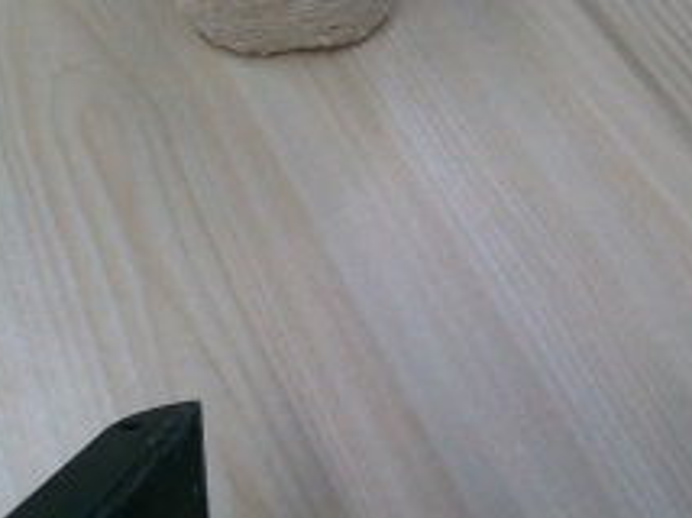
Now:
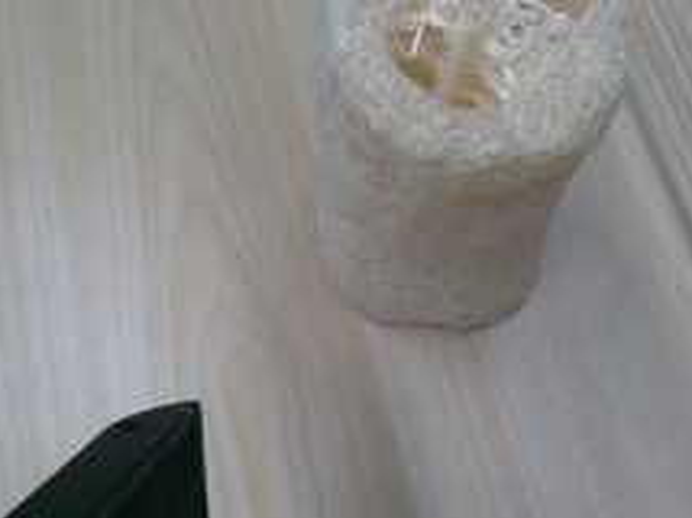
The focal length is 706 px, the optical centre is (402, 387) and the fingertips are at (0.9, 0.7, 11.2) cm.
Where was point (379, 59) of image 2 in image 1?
out of view
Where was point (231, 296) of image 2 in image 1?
[78, 55]
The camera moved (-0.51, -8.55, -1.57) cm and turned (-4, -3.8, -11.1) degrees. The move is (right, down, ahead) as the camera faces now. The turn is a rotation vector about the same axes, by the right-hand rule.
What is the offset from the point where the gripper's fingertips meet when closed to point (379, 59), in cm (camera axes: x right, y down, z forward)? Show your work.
Same point in image 1: out of view, so can't triangulate
Depth ≈ 12.3 cm
Right of the camera = (x − centre x) × depth ÷ focal length = (379 − 402) × 12.3 ÷ 706 = -0.4 cm
Down from the camera = (y − centre y) × depth ÷ focal length = (59 − 387) × 12.3 ÷ 706 = -5.7 cm
Offset = (right, down, depth) − fingertips = (-0.4, -5.7, 12.3) − (0.9, 0.7, 11.2) = (-1.3, -6.4, 1.1) cm
Would the fingertips close on that exact spot? no
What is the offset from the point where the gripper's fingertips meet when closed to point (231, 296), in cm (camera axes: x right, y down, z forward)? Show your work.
Same point in image 1: (78, 55)
Lens distortion: small
Corrected for the turn = (78, 55) rotated by (4, 3.8, 11.1) degrees = (196, -51)
Disparity in y = -51 − 296 = -347 px
Pixels from centre = -51 − 387 = -438 px
Depth = (focal length × move down − pixels from centre × move ahead) ÷ disparity = (706 × (-8.55) − (-438) × (-1.57)) ÷ (-347) = (-6036.3 − 687.66) ÷ (-347) = -6723.96 ÷ (-347) = 19.4 cm
Right of the camera = (x − centre x) × depth ÷ focal length = (231 − 402) × 19.4 ÷ 706 = -4.7 cm
Down from the camera = (y − centre y) × depth ÷ focal length = (296 − 387) × 19.4 ÷ 706 = -2.5 cm
Offset = (right, down, depth) − fingertips = (-4.7, -2.5, 19.4) − (0.9, 0.7, 11.2) = (-5.6, -3.2, 8.2) cm
Would the fingertips close on that exact spot? no
